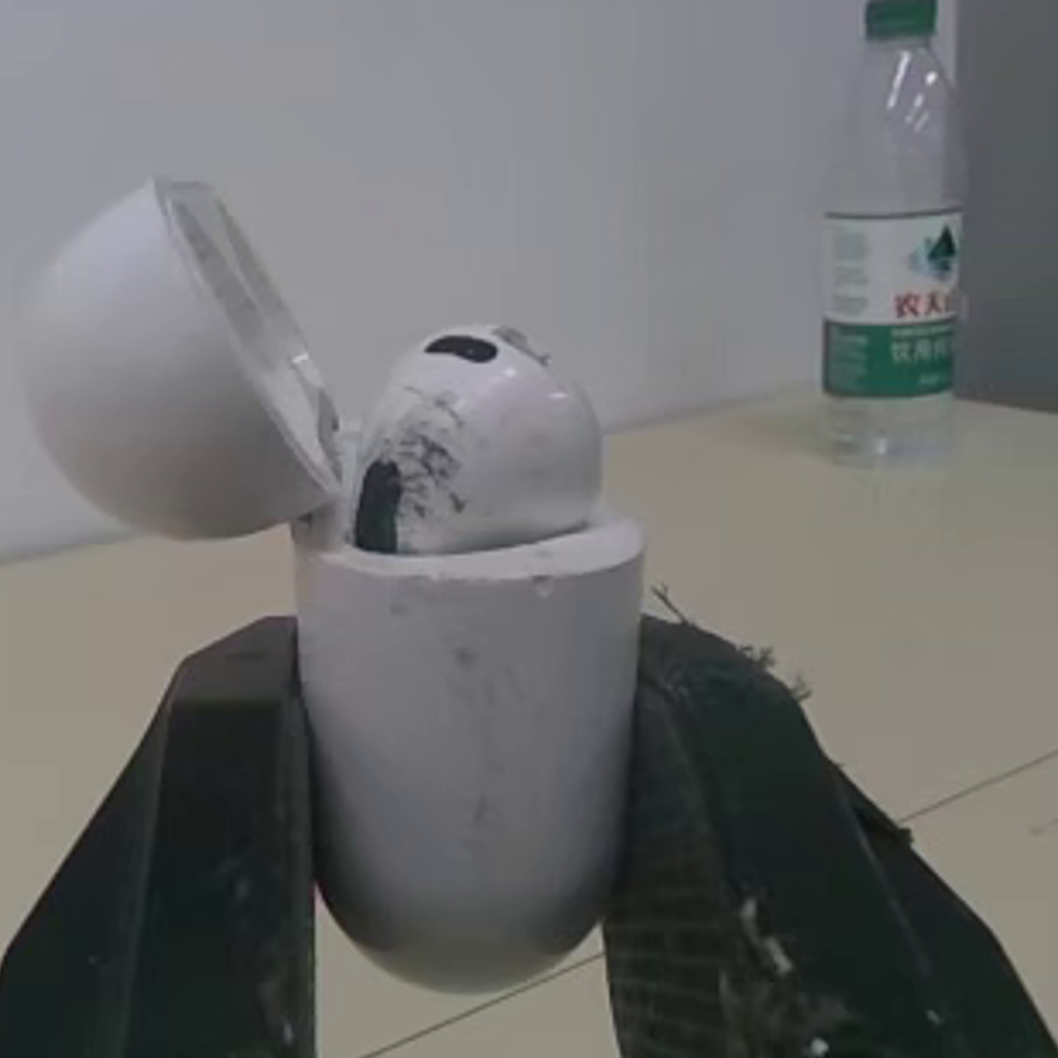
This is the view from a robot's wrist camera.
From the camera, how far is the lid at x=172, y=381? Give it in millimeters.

72mm.

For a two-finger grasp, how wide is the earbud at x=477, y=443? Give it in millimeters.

14mm.

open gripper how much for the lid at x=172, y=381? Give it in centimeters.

1.6cm.

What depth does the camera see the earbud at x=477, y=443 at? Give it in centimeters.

7.5cm.

